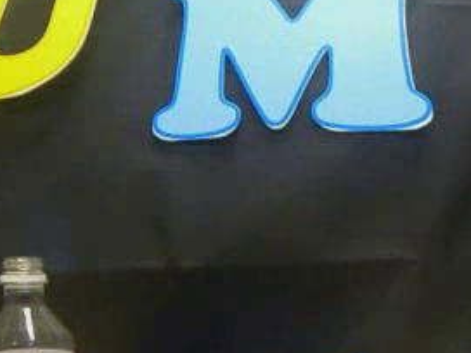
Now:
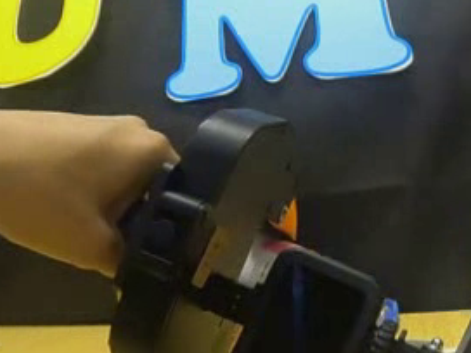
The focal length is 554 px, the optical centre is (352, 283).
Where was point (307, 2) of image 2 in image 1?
[321, 43]
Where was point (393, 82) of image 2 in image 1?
[406, 141]
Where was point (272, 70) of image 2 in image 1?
[276, 114]
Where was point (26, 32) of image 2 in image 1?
[6, 43]
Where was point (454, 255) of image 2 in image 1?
[459, 337]
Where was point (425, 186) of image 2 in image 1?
[431, 259]
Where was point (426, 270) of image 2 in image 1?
[426, 352]
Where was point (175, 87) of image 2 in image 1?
[164, 123]
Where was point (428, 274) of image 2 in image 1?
out of view
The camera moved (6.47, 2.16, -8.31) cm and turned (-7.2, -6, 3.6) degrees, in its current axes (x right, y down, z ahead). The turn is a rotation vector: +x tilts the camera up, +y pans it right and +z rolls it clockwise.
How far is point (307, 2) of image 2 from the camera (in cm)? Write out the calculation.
In image 1: (321, 43)
Lens distortion: too large to triangulate
Depth by eye ≈ 68.6 cm
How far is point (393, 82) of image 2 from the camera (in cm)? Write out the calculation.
In image 1: (406, 141)
Lens distortion: too large to triangulate
Depth by eye ≈ 70.6 cm
